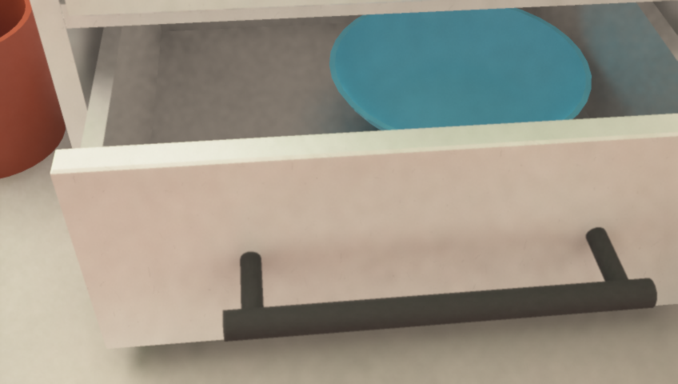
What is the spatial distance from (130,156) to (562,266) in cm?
17.3

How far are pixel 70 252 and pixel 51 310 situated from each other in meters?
0.03

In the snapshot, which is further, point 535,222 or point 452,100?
point 452,100

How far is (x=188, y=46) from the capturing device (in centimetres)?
48.6

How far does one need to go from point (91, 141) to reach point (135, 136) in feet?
0.24

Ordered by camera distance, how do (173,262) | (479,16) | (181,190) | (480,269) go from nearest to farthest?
(181,190), (173,262), (480,269), (479,16)

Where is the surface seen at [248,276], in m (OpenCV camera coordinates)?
(-0.033, 0.030, 0.289)

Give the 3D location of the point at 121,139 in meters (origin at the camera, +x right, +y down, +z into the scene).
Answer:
(-0.091, -0.022, 0.337)

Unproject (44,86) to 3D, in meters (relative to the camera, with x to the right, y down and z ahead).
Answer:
(-0.152, -0.055, 0.416)

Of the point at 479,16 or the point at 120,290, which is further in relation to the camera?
the point at 479,16

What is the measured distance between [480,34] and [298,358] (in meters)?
0.23

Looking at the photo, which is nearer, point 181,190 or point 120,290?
point 181,190

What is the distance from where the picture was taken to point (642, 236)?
0.32 metres

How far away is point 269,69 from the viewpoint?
470 mm

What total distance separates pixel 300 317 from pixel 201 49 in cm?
25.5

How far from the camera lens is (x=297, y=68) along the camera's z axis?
471mm

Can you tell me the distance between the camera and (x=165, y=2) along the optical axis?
0.30m

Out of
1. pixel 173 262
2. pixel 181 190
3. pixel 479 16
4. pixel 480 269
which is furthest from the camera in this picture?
pixel 479 16

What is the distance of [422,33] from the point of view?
47.5cm

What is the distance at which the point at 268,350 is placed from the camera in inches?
13.57

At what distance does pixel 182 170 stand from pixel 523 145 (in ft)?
0.38

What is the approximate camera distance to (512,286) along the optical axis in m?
0.33

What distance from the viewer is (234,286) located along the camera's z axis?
0.31 meters
